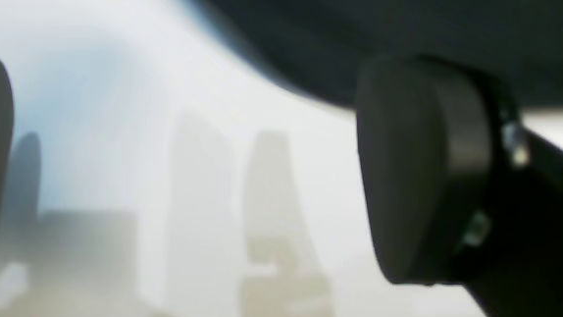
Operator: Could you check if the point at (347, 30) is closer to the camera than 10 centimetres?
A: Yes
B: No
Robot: B: No
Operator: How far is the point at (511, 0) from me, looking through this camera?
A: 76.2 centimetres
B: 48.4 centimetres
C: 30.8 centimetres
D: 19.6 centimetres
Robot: D: 19.6 centimetres
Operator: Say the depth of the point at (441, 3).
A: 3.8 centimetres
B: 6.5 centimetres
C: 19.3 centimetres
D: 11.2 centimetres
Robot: C: 19.3 centimetres
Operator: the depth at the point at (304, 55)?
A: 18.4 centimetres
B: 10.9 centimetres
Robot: A: 18.4 centimetres
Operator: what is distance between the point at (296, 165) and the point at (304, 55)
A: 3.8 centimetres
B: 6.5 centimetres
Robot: A: 3.8 centimetres
